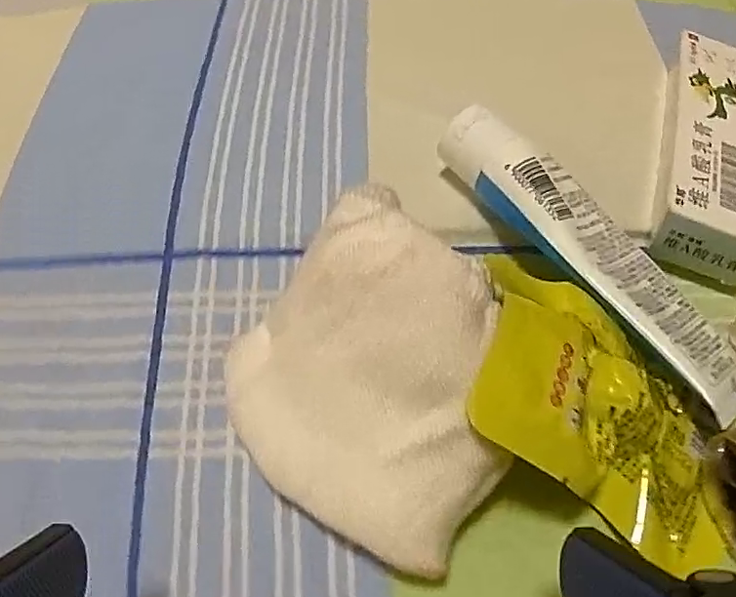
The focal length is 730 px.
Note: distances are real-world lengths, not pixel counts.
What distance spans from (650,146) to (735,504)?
0.160 meters

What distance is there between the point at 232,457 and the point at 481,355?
82 mm

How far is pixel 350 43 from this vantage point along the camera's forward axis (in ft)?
1.062

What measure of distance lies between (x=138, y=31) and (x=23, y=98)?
0.066 metres

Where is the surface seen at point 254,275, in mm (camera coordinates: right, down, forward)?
(-39, -8, 249)

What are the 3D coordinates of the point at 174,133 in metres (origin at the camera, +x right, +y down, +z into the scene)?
(-0.079, -0.069, 0.288)

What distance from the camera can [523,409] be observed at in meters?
0.177

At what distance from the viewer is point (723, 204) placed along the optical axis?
238 mm

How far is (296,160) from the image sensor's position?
28.0 centimetres

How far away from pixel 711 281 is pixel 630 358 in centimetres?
6.9

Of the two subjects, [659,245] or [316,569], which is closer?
[316,569]

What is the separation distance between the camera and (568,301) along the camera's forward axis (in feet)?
0.737

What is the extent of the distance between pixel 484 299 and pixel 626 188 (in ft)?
0.418

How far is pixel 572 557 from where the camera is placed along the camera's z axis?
132 millimetres

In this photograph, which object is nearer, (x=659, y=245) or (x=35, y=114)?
(x=659, y=245)

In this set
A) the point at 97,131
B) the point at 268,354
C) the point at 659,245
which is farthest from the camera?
the point at 97,131

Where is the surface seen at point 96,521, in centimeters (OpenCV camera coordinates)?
(-7.9, 6.4, 19.6)

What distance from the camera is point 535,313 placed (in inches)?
7.54

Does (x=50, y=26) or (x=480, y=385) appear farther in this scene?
(x=50, y=26)

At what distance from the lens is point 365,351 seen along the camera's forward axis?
0.612 feet

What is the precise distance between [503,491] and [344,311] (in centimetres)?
7.1

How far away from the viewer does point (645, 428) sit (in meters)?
0.197

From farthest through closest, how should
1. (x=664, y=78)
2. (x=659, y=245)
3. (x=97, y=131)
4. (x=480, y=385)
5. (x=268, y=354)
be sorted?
(x=664, y=78)
(x=97, y=131)
(x=659, y=245)
(x=268, y=354)
(x=480, y=385)
